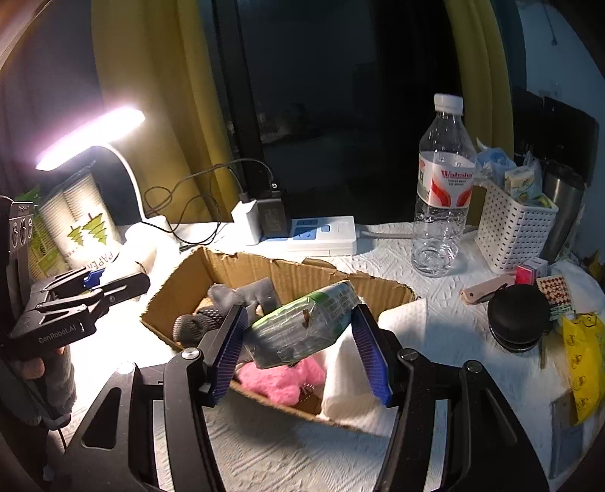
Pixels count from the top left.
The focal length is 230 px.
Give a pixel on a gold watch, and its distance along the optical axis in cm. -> This photo doesn't show any gold watch.
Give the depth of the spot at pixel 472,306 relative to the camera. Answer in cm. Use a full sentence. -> The distance between the camera and the spot at pixel 472,306 comes out to 22.2 cm.
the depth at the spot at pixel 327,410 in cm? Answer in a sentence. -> The camera sees the spot at pixel 327,410 at a depth of 12.3 cm.
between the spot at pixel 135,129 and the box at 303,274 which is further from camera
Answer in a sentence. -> Comparing the spot at pixel 135,129 with the box at 303,274, the object at greater depth is the spot at pixel 135,129.
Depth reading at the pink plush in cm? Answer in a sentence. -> The camera sees the pink plush at a depth of 15.4 cm.
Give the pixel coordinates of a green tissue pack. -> 303,325
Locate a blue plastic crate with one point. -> The camera can't see the blue plastic crate from here.
